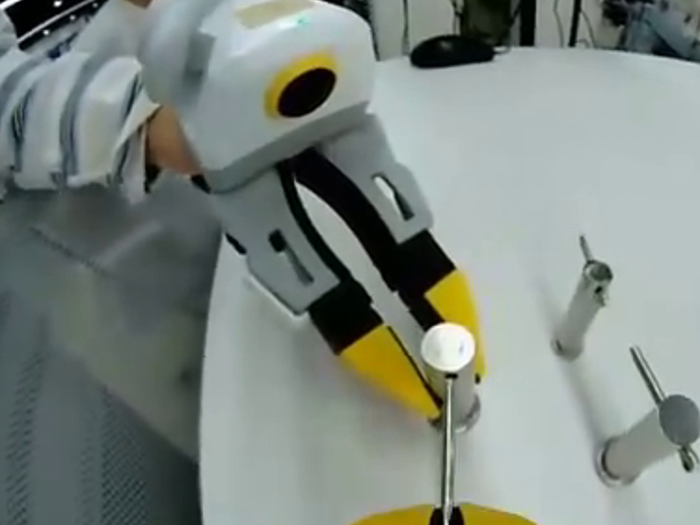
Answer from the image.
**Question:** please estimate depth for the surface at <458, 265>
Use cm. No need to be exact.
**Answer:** Estimated at 24 cm.

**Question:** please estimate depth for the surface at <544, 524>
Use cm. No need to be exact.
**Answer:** Estimated at 13 cm.

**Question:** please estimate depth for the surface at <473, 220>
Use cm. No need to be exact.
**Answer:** Estimated at 26 cm.

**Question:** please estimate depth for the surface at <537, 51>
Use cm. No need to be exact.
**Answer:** Estimated at 48 cm.

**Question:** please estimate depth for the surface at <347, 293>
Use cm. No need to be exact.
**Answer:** Estimated at 15 cm.

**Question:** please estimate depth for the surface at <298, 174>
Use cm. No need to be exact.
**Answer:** Estimated at 18 cm.

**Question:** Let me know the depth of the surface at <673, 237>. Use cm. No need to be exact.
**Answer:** Its depth is about 21 cm.

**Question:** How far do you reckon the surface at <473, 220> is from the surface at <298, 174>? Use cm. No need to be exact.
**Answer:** It comes to 13 cm.

